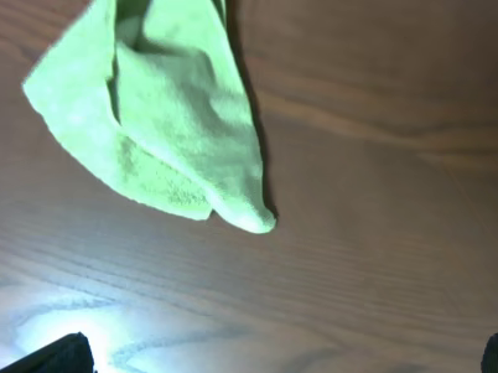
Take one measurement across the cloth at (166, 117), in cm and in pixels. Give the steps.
True size ≈ 15.7 cm
Opposite edges: (60, 143), (247, 99)
Size in the image = √((247 - 60)² + (143 - 99)²) = 192 px
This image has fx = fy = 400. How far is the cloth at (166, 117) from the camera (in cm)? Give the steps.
Depth = focal length × true size / size in the image = 400 × 15.7 / 192 = 32.7 cm
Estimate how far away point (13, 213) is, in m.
0.33
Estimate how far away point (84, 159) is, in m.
0.33
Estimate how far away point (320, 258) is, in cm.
34.6
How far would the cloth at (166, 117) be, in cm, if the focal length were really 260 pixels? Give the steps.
Depth = focal length × true size / size in the image = 260 × 15.7 / 192 = 21.3 cm
